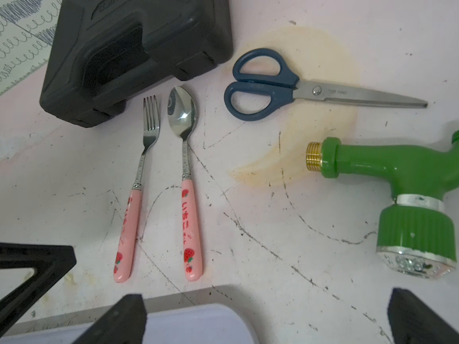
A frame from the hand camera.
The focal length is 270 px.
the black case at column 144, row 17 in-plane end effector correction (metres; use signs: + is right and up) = (-0.120, 0.084)
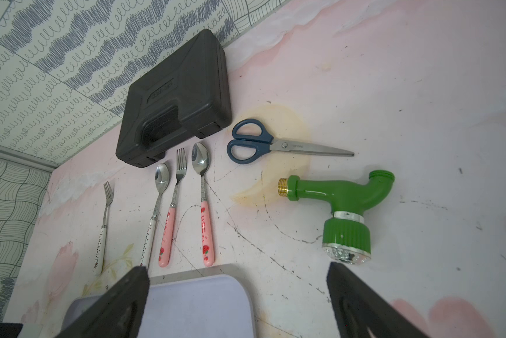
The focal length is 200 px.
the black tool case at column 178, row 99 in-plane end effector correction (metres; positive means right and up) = (-0.097, 0.032)
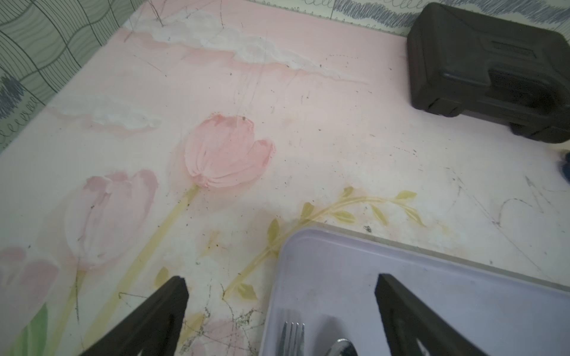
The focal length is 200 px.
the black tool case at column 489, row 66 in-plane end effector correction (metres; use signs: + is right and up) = (0.284, 0.089)
